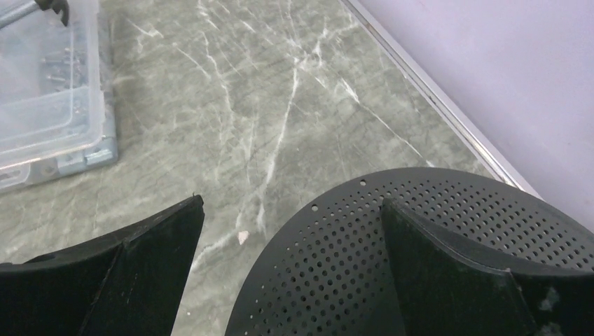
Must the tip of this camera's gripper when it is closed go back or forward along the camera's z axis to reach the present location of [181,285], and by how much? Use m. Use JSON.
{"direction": "back", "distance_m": 0.026}

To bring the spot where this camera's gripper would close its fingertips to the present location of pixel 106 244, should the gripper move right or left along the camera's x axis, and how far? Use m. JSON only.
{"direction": "left", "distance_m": 0.051}

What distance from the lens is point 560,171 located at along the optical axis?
244 mm

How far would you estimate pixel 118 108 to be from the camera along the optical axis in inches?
10.47

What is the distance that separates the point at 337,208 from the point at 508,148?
21.1cm

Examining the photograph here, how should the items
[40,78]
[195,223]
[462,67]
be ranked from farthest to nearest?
[462,67], [40,78], [195,223]

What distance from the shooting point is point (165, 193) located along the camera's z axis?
227mm

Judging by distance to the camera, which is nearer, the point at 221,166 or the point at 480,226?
the point at 480,226

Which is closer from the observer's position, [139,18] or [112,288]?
[112,288]

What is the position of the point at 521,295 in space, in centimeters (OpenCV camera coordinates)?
(3.8, 2.2, 5.2)

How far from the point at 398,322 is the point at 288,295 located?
4.8 centimetres

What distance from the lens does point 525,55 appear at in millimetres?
235

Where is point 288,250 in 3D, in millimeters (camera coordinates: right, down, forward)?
(-7, 39, 142)

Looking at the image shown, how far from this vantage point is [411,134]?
0.842 ft

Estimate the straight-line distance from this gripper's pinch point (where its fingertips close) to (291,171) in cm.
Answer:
9.0

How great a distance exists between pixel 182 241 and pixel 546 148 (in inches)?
11.14

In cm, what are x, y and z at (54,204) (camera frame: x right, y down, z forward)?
(-18.3, 2.8, 22.2)

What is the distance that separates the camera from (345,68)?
29.4 centimetres

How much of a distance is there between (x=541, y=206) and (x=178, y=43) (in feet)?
1.068

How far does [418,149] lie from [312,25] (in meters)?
0.177

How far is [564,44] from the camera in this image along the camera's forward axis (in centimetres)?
20.9

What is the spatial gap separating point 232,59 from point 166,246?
0.230 metres

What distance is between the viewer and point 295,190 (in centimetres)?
23.0

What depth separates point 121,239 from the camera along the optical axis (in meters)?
0.091

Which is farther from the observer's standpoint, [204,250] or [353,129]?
[353,129]

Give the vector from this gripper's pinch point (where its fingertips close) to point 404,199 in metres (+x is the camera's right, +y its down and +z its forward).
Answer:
(0.058, -0.002, 0.006)

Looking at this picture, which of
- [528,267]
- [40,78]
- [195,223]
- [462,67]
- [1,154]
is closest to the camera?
[528,267]
